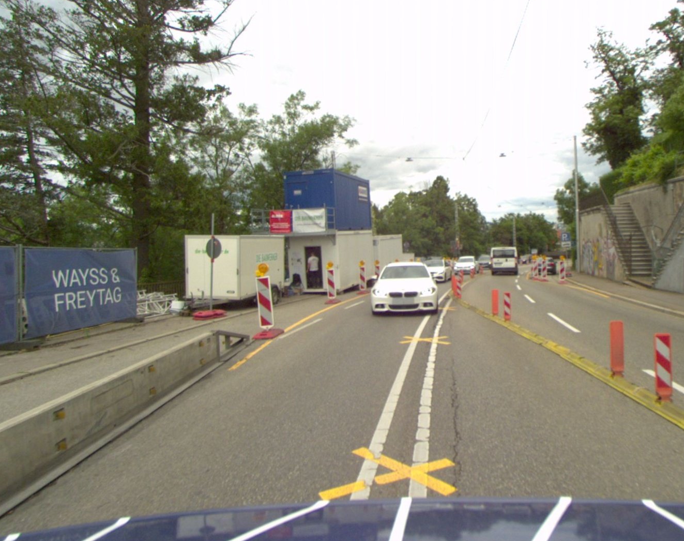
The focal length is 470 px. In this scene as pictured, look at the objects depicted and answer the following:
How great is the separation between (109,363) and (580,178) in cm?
3939

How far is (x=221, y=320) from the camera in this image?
1428 centimetres

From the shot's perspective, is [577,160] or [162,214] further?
[577,160]

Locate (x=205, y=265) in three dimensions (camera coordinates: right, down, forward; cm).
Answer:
(-416, -16, 1580)

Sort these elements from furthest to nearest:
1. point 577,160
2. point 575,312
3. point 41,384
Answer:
point 577,160, point 575,312, point 41,384

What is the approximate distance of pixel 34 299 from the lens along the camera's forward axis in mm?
10284

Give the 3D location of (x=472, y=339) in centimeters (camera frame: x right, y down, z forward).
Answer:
(270, 139, 919)

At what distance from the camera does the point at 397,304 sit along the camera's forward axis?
40.7 feet

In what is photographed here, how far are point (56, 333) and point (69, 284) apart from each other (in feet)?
3.45

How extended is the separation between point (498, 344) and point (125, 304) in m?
9.38

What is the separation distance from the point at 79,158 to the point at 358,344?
11.8 m

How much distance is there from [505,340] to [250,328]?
6784mm

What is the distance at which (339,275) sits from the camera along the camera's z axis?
71.1ft

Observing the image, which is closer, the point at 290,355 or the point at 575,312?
the point at 290,355

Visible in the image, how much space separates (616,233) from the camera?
22.0m

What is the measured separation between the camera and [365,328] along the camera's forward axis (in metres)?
11.4

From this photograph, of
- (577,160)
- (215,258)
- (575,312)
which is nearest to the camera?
(575,312)

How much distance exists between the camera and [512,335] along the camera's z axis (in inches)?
363

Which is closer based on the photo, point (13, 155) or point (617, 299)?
point (617, 299)

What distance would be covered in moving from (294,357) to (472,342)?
3345 millimetres

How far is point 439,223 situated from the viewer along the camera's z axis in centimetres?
6636

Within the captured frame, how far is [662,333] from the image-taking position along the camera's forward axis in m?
9.00

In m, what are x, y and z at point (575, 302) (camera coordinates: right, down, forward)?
(8.11, 1.09, 15.15)
